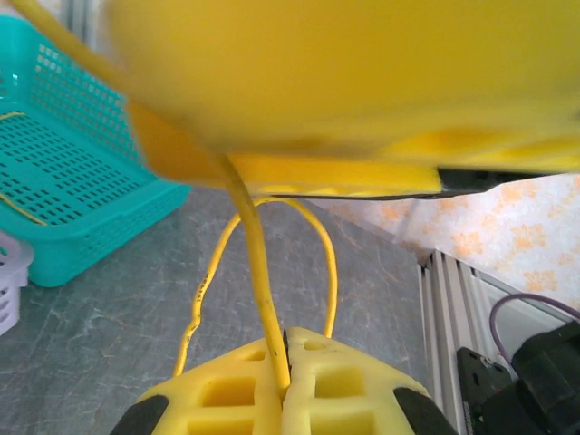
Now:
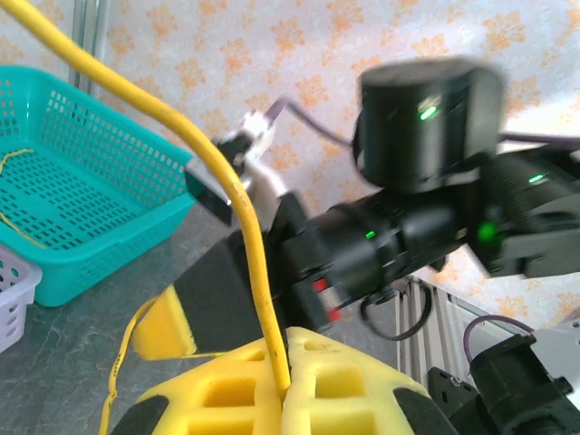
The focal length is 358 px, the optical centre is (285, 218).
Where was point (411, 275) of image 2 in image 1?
[433, 248]
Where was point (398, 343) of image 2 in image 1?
[423, 321]
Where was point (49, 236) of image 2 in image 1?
[44, 209]
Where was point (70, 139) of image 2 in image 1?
[64, 100]
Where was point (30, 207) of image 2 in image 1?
[22, 177]
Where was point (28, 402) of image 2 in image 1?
[27, 396]
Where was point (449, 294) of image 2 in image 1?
[472, 268]
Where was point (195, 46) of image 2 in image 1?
out of view
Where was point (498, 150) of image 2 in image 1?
out of view
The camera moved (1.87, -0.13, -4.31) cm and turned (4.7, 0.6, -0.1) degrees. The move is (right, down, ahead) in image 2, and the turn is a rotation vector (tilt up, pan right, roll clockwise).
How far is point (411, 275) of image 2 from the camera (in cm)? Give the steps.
Match in image 1: (433, 248)
Lens distortion: small
Without the rotation = (433, 248) rotated by (-4.7, -0.6, 0.1) degrees = (430, 278)
Parallax in x = 430 - 411 = 19 px
Pixels from centre = 430 - 285 = 145 px
Depth = (focal length * move right - pixels from centre * move ahead) / parallax = (358 * 1.87 - 145 * (-4.31)) / 19 = (669.46 - (-624.95)) / 19 = 1294.41 / 19 = 68.1 cm
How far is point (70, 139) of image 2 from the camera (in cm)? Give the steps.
Match in image 1: (64, 100)
Lens distortion: small
Without the rotation = (64, 100) rotated by (-4.7, -0.6, 0.1) degrees = (64, 131)
Parallax in y = 131 - 139 = -8 px, too small to triangulate
Depth ≈ 52.6 cm
